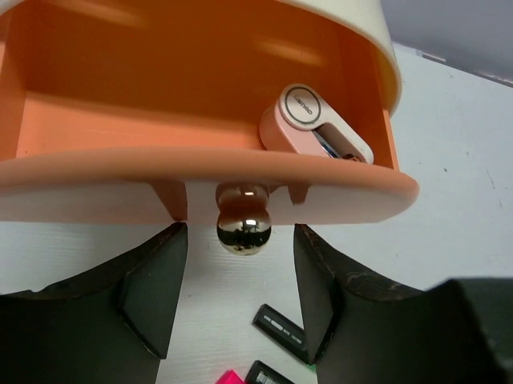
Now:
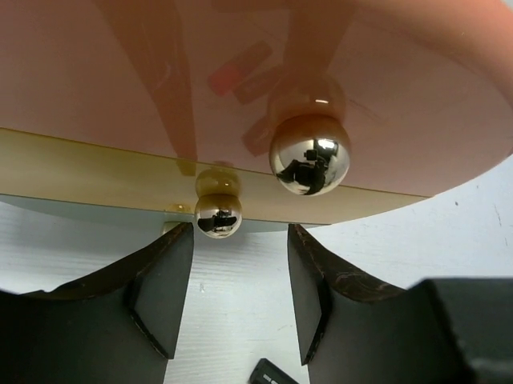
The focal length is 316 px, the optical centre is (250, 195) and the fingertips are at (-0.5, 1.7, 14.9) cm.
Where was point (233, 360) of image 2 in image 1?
[238, 306]
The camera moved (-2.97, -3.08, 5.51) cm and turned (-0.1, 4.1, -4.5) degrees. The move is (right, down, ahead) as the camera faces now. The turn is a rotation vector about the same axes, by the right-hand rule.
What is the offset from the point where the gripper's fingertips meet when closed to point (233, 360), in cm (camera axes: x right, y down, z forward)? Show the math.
Match in image 1: (238, 306)
Lens distortion: small
Without the rotation = (238, 306) rotated by (0.1, -4.1, 4.5) degrees = (207, 304)
Disparity in y = 304 - 360 = -56 px
Pixels from centre = 304 - 195 = 109 px
Depth = (focal length * move down - pixels from centre * move ahead) / disparity = (316 * (-3.08) - 109 * 5.51) / (-56) = (-973.28 - 600.59) / (-56) = -1573.87 / (-56) = 28.1 cm
Right of the camera: about -1.5 cm
Down from the camera: about 14.9 cm
Offset = (right, down, depth) - fingertips = (-1.5, 14.9, 28.1) - (-0.5, 1.7, 14.9) = (-1.0, 13.2, 13.2) cm
Between the fingers? no
